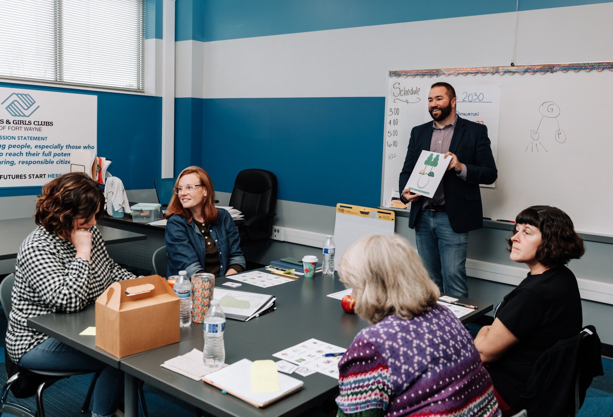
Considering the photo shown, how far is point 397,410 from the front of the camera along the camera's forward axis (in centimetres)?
133

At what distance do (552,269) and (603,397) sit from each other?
1630 mm

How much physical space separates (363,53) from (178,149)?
2411 millimetres

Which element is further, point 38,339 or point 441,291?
point 441,291

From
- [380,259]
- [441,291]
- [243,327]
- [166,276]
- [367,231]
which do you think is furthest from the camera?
[367,231]

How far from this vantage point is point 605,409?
301 cm

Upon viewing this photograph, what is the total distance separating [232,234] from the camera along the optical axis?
322 centimetres

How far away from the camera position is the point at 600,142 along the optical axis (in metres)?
3.55

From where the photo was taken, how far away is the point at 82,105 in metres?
5.14

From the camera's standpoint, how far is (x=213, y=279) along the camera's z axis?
216cm

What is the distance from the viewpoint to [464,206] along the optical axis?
12.2 feet

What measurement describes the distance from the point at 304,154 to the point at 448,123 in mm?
1660

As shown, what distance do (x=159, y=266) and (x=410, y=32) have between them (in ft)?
9.14

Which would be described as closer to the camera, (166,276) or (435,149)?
(166,276)

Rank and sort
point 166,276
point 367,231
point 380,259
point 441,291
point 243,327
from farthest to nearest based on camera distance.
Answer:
1. point 367,231
2. point 441,291
3. point 166,276
4. point 243,327
5. point 380,259

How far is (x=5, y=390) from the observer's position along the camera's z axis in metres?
2.19

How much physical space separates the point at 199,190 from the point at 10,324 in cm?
119

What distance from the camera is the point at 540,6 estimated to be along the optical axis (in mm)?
3730

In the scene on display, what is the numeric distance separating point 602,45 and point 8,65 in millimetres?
4752

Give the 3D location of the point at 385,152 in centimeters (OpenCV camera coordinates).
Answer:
(68, -47, 455)

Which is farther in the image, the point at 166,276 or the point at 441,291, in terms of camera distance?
the point at 441,291

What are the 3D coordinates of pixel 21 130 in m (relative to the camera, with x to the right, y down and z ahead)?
(-2.52, -0.69, 4.73)

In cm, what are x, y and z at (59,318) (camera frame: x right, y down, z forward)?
(-95, 42, 204)
